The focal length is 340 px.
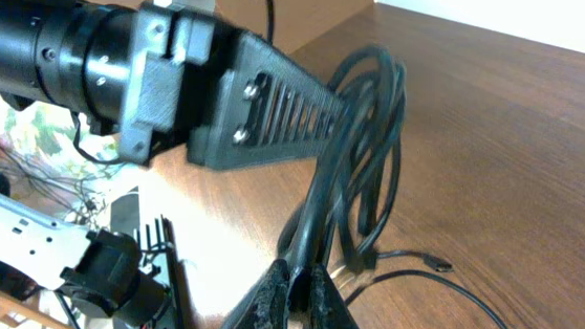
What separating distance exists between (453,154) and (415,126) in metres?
0.09

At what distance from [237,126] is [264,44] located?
3.7 centimetres

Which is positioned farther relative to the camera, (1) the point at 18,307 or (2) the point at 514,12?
(1) the point at 18,307

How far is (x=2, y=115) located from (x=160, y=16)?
2770mm

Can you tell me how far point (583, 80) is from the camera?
489 mm

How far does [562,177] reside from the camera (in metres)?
0.40

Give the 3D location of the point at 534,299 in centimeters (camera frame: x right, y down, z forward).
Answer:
(24.2, 13.5, 33.2)

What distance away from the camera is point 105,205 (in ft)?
8.83

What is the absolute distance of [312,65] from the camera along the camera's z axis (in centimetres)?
87.2

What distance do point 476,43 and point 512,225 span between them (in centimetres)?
42.5

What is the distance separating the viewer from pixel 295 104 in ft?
0.51

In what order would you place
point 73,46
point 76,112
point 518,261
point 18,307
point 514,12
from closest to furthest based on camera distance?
point 73,46, point 76,112, point 518,261, point 514,12, point 18,307

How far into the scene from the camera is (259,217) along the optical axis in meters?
0.57

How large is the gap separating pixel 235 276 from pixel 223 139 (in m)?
0.40

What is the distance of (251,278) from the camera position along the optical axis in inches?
19.49

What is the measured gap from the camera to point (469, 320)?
13.53 inches

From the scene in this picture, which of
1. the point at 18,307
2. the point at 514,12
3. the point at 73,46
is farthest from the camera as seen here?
the point at 18,307

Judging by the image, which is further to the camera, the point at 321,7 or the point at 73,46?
the point at 321,7

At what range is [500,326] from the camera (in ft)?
1.07

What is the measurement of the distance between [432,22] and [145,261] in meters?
0.79

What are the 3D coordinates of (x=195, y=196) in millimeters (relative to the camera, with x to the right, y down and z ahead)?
(-194, 64, 690)

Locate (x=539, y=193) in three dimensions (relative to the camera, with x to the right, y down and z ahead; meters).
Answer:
(0.301, 0.035, 0.402)
